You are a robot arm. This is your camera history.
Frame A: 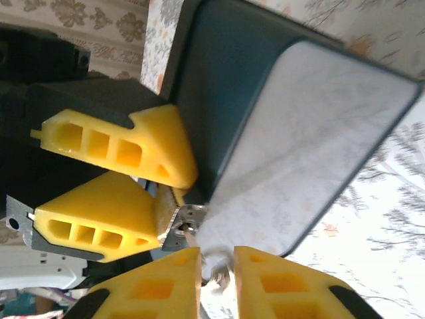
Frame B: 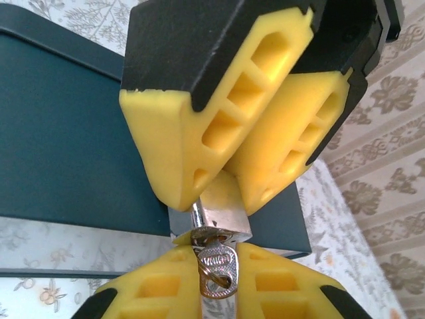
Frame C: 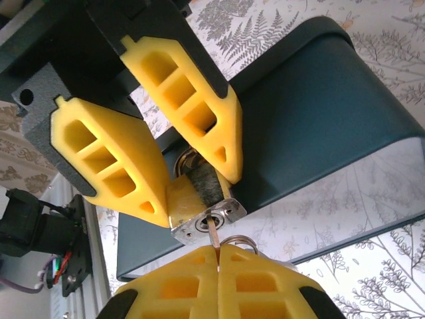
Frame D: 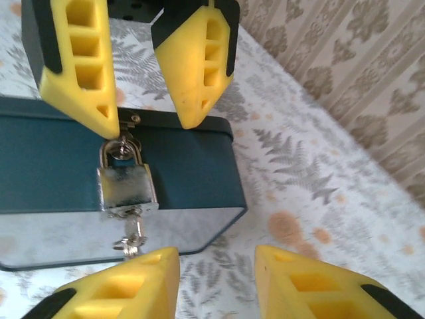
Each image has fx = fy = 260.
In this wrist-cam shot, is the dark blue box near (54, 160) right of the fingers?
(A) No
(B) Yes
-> A
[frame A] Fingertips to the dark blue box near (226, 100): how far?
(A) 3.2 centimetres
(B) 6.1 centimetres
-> B
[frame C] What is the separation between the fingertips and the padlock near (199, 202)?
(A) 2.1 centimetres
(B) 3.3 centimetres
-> A
